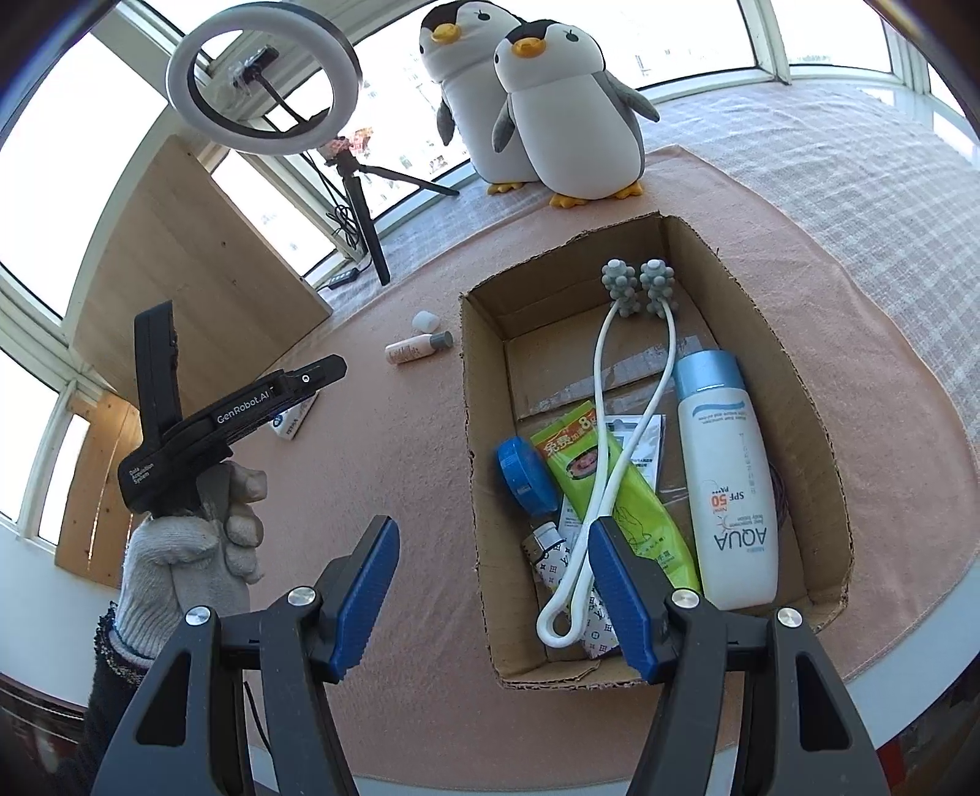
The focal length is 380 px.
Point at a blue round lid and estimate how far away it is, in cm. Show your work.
Pixel: (524, 478)
Edges: (507, 440), (547, 516)
Size in pixels = sqrt((547 - 507)^2 + (516 - 440)^2) = 86 px
Real size: about 4.9 cm
Depth = focal length * real size / size in pixels = 380 * 4.9 / 86 = 21.7 cm
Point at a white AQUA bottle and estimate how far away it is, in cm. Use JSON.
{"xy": [728, 478], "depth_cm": 15.7}
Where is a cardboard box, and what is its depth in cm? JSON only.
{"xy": [783, 380], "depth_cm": 14.6}
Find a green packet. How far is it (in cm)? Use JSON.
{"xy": [624, 498], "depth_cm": 19.4}
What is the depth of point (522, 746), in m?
0.171
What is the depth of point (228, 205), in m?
0.363
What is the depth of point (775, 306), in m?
0.210
